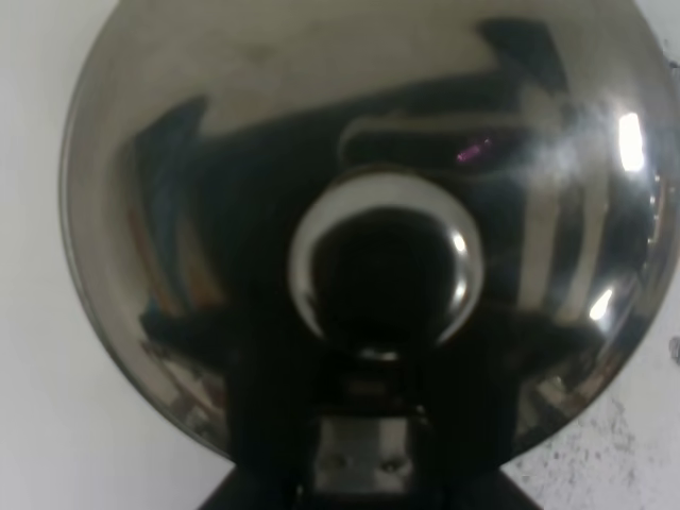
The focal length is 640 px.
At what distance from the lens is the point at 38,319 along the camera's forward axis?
0.207m

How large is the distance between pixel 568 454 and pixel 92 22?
0.192 meters

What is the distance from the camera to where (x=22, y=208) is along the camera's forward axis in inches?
7.99

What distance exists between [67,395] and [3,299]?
0.121 ft

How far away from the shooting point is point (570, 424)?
0.195 m

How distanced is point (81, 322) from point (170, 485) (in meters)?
0.060

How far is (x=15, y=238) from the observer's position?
0.671 feet

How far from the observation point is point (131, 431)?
20.9 cm

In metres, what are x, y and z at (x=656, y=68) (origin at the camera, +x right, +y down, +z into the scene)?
(0.083, -0.051, 0.174)

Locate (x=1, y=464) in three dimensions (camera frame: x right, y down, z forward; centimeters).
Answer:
(-11.4, 6.8, 21.5)

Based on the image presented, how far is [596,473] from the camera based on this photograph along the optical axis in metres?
0.197

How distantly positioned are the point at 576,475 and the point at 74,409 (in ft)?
0.521

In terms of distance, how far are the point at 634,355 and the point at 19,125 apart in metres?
0.198

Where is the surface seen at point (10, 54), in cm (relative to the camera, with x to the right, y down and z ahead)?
(-10.2, -6.2, 19.7)

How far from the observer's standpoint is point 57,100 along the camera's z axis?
197mm

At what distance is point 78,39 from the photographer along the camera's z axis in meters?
0.193

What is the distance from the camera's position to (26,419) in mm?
212

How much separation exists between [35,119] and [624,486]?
0.211 meters
